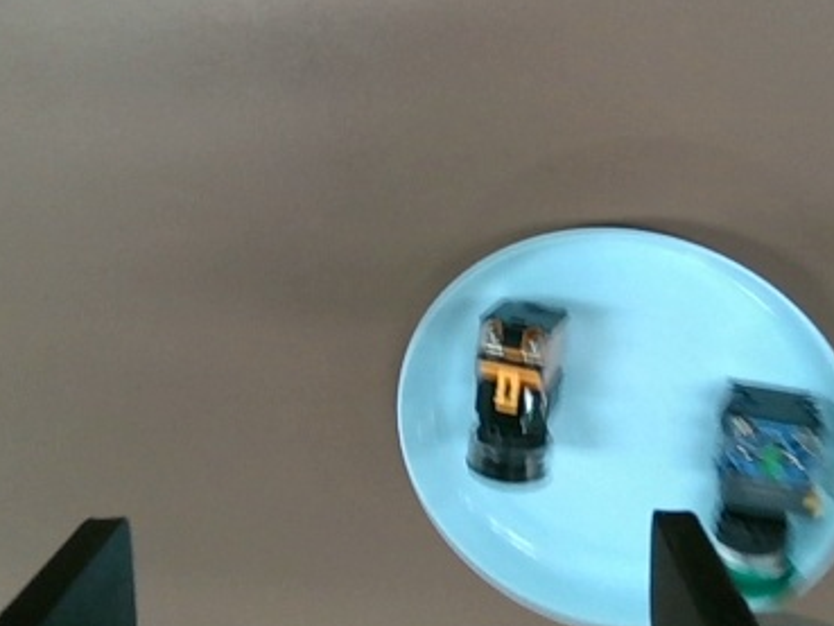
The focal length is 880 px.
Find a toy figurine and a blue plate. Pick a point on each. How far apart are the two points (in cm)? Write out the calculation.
Toy figurine: pixel (518, 349), depth ≈ 32.8 cm
Blue plate: pixel (674, 324), depth ≈ 34.7 cm
Difference in the image plane ≈ 6.4 cm
Depth difference = 34.7 - 32.8 = 1.9 cm
Straight-line distance = √(difference in the image plane² + depth difference²) = √(6.4² + 1.9²) = 6.7 cm
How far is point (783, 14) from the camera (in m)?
0.304
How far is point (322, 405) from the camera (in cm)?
40.9
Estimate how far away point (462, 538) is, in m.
0.389
